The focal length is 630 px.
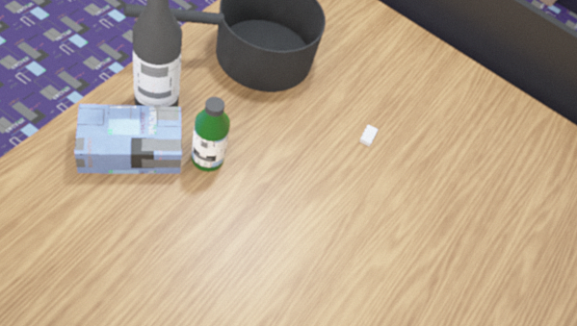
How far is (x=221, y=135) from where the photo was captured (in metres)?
1.004

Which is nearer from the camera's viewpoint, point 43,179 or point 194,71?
point 43,179

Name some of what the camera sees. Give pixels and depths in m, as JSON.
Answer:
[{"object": "bottle", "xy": [210, 136], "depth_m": 0.999}, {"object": "box", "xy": [128, 138], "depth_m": 1.026}, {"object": "pot", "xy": [261, 25], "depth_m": 1.300}]

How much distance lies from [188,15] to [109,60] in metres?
1.365

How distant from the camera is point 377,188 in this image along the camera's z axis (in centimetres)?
112.8

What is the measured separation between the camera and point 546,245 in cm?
112.5

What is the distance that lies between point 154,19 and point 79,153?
240 millimetres

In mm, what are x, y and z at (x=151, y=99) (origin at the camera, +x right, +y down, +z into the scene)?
(-230, -107, 1071)

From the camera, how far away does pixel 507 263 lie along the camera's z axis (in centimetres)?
108.9

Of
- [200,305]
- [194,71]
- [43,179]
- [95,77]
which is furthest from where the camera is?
[95,77]

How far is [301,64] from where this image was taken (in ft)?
3.845

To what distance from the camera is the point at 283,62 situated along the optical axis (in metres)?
1.141

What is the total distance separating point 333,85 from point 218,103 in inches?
13.49

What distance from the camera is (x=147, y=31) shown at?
0.957 metres

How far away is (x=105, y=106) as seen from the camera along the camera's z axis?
1.053 m

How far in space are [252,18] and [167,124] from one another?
1.193ft

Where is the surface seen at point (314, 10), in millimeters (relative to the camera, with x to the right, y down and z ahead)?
(51, -300, 1223)

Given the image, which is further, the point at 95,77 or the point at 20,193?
the point at 95,77
